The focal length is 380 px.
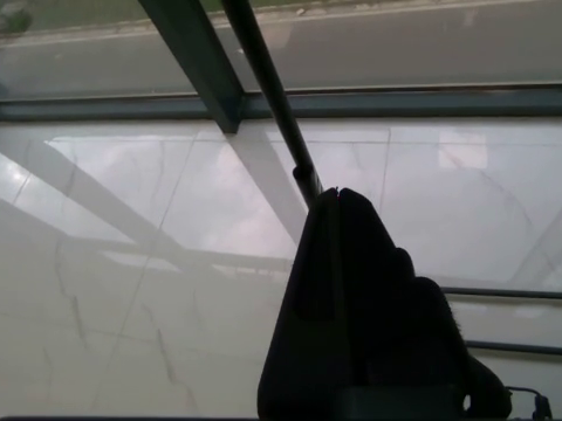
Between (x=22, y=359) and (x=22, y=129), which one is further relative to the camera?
(x=22, y=129)

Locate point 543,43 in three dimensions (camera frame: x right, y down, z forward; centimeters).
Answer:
(74.7, -47.5, 102.5)

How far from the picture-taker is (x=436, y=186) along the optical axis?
1.14 meters

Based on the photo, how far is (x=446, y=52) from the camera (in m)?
1.13

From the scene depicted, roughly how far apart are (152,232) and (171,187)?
0.562ft

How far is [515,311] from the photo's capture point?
37.61 inches

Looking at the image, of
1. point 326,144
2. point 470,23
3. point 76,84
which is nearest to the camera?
point 470,23

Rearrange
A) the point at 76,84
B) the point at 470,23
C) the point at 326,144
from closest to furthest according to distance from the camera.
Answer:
the point at 470,23 < the point at 326,144 < the point at 76,84

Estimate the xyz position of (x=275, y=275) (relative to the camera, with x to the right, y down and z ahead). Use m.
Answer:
(-0.016, 0.199, 1.161)

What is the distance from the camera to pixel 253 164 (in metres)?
1.33

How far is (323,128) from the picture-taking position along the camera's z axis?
4.346 feet

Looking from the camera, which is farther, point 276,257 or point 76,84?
point 76,84

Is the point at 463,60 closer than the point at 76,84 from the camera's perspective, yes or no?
Yes

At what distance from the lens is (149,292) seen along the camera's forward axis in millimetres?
1243

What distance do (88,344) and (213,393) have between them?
0.46 m

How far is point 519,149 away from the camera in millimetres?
1111

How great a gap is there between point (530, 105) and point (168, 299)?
4.214ft

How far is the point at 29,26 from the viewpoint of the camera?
4.646 ft

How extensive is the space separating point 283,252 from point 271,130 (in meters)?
0.46

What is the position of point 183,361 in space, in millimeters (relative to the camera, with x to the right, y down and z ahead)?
(-286, 446, 1126)

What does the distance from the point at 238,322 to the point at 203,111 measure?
795 millimetres

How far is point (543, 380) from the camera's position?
88.3 cm

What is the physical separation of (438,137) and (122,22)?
1120mm
